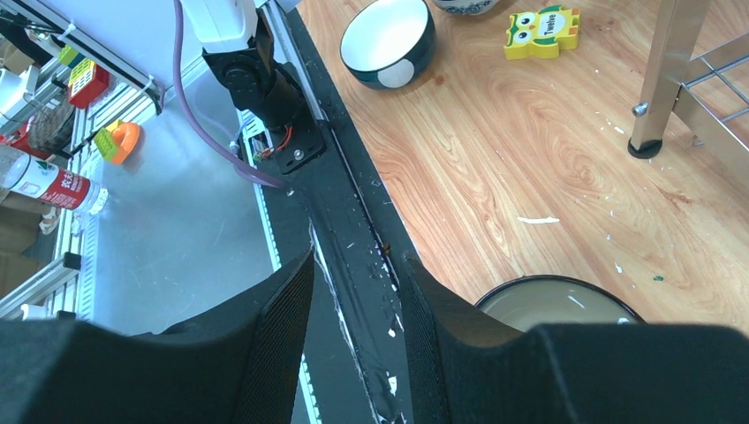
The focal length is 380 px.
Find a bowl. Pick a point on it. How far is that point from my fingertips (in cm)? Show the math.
Where the fingertips would meet: pixel (355, 259), depth ~ 14.9 cm
Bowl: pixel (389, 41), depth ~ 46.7 cm
Ahead = object depth - fingertip depth = 46.7 - 14.9 = 31.8 cm
Right of the fingertips ~ 2.8 cm
Down from the fingertips ~ -22.6 cm
Total distance = sqrt(ahead**2 + right**2 + down**2) = sqrt(31.8**2 + 2.8**2 + (-22.6)**2) = 39.1 cm
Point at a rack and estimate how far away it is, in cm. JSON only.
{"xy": [675, 72], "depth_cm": 24.0}
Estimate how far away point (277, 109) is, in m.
0.50
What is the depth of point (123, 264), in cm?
59.1
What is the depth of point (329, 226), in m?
0.44
